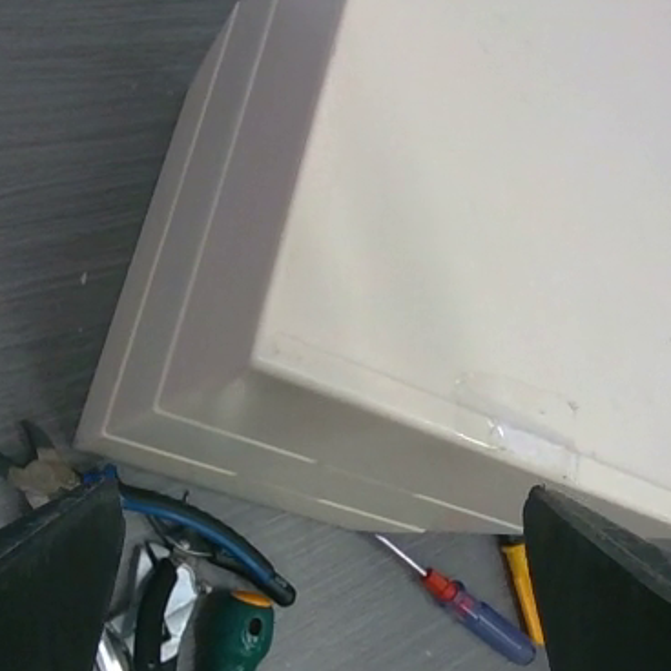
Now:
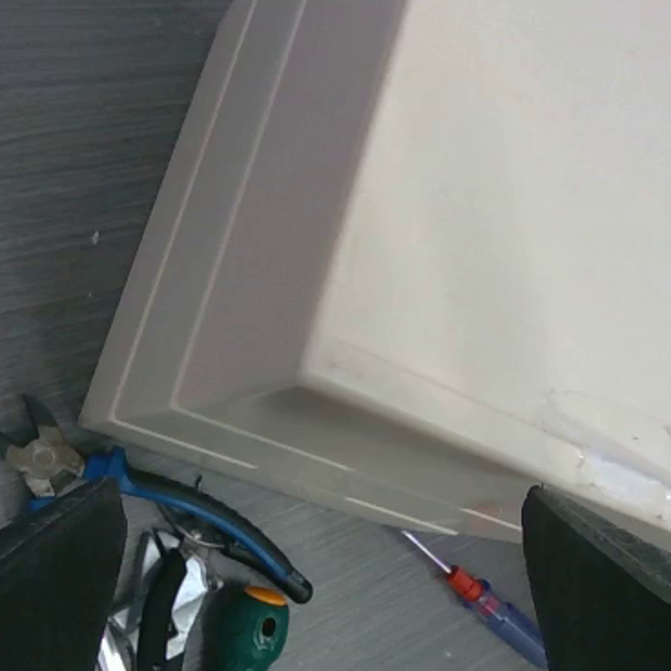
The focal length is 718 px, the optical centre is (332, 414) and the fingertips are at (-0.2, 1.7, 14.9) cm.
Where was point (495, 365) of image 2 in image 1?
[409, 352]
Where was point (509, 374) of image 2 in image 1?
[423, 360]
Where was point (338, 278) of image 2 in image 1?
[279, 276]
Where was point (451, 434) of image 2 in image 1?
[379, 408]
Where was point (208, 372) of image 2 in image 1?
[183, 376]
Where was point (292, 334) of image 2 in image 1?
[245, 331]
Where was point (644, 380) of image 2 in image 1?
[547, 363]
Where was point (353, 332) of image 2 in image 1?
[293, 324]
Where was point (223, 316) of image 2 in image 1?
[191, 329]
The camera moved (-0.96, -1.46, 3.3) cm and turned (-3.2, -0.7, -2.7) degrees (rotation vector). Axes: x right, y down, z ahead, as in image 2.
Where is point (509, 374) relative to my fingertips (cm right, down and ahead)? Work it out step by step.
In image 1: (423, 360)
Lens distortion: small
Without the rotation = (423, 360) rotated by (3.2, 0.7, 2.7) degrees = (436, 324)
Parallax in x = 436 - 509 = -73 px
Pixels from centre = 436 - 332 = 104 px
Depth = (focal length * move right - pixels from centre * move ahead) / parallax = (718 * (-0.96) - 104 * 3.3) / (-73) = (-689.28 - 343.2) / (-73) = -1032.48 / (-73) = 14.1 cm
Right of the camera = (x - centre x) * depth / focal length = (509 - 332) * 14.1 / 718 = 3.5 cm
Down from the camera = (y - centre y) * depth / focal length = (374 - 414) * 14.1 / 718 = -0.8 cm
Offset = (right, down, depth) - fingertips = (3.5, -0.8, 14.1) - (-0.2, 1.7, 14.9) = (3.7, -2.5, -0.8) cm
Between the fingers? no
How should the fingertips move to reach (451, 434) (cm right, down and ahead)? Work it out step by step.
In image 1: (379, 408)
Lens distortion: small
Without the rotation = (379, 408) rotated by (3.2, 0.7, 2.7) degrees = (389, 370)
Parallax in y = 370 - 434 = -64 px
Pixels from centre = 370 - 414 = -44 px
Depth = (focal length * move down - pixels from centre * move ahead) / parallax = (718 * (-1.46) - (-44) * 3.3) / (-64) = (-1048.28 - (-145.2)) / (-64) = -903.08 / (-64) = 14.1 cm
Right of the camera = (x - centre x) * depth / focal length = (451 - 332) * 14.1 / 718 = 2.3 cm
Down from the camera = (y - centre y) * depth / focal length = (434 - 414) * 14.1 / 718 = 0.4 cm
Offset = (right, down, depth) - fingertips = (2.3, 0.4, 14.1) - (-0.2, 1.7, 14.9) = (2.5, -1.3, -0.8) cm
Between the fingers? maybe
